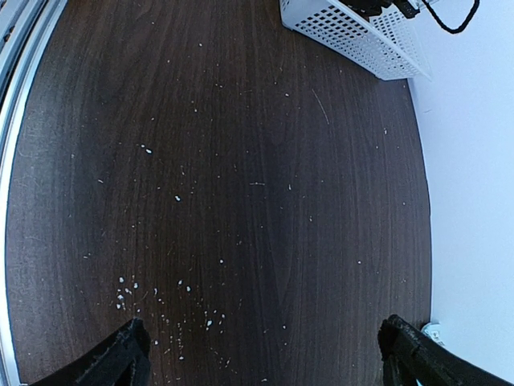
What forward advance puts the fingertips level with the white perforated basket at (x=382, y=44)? Around 0.350 metres to go.
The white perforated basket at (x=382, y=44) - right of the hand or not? yes
